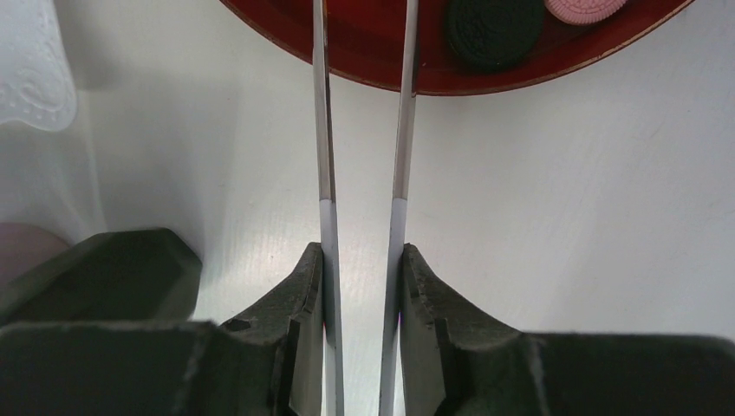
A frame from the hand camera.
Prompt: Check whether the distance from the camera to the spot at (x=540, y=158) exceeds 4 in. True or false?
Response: true

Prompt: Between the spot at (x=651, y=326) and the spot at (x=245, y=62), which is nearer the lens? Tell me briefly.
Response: The spot at (x=245, y=62) is closest.

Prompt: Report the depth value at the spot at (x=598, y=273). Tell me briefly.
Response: About 9.5 in.

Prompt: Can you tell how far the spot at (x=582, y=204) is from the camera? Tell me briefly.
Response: Maybe 8.8 in.

